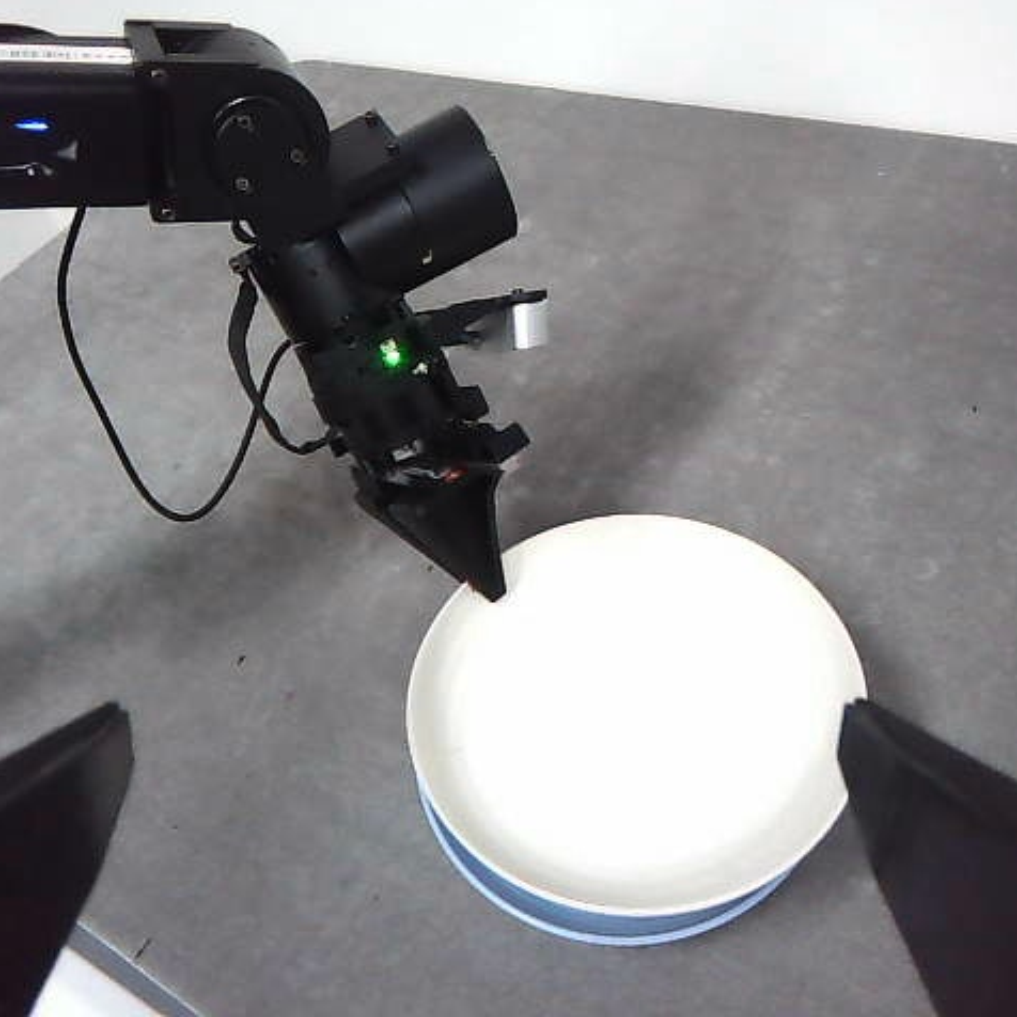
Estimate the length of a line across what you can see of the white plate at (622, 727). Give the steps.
Physical span ≈ 18.9 cm
Opposite edges: (597, 911), (668, 518)
Span in pixels = √((668 - 597)² + (911 - 518)²) = 399 px
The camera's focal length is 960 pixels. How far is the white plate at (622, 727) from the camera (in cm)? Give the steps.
Distance from the camera = focal length × physical span / span in pixels = 960 × 18.9 / 399 = 45.5 cm
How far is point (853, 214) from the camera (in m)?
0.714
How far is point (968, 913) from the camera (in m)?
0.095
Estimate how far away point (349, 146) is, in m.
0.390
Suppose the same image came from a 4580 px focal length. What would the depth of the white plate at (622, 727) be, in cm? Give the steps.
Distance from the camera = focal length × physical span / span in pixels = 4580 × 18.9 / 399 = 216.9 cm
